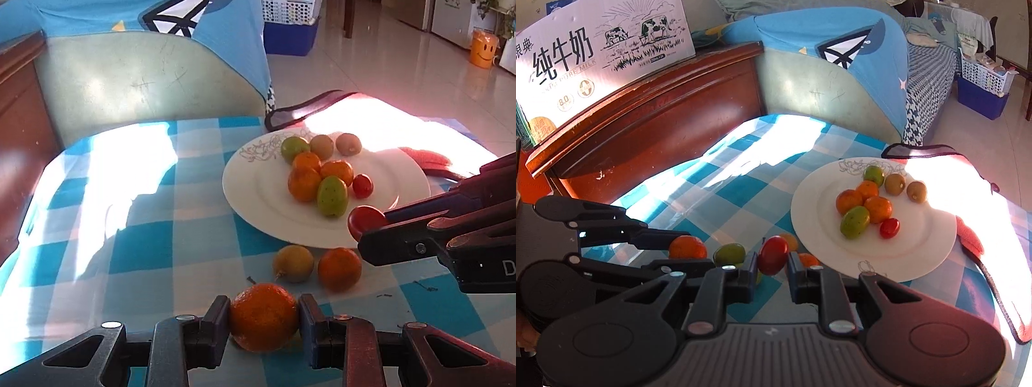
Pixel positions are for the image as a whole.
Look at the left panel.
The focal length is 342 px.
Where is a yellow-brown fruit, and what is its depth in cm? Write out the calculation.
Location: (294, 263)
Edges: (272, 264), (315, 264)
Size in the image = 315 - 272 = 43 px
True size ≈ 3.1 cm
Depth = focal length * true size / size in the image = 342 * 3.1 / 43 = 24.7 cm
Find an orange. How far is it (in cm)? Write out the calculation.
Location: (264, 316)
Edges: (261, 283), (266, 351)
Size in the image = sqrt((266 - 261)^2 + (351 - 283)^2) = 68 px
True size ≈ 2.9 cm
Depth = focal length * true size / size in the image = 342 * 2.9 / 68 = 14.6 cm
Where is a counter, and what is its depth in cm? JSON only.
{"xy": [156, 252], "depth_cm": 27.8}
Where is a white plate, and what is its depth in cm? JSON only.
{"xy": [248, 197], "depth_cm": 31.1}
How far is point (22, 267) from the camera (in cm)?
26.7
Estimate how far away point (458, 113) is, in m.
1.283
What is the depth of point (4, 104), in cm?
27.5
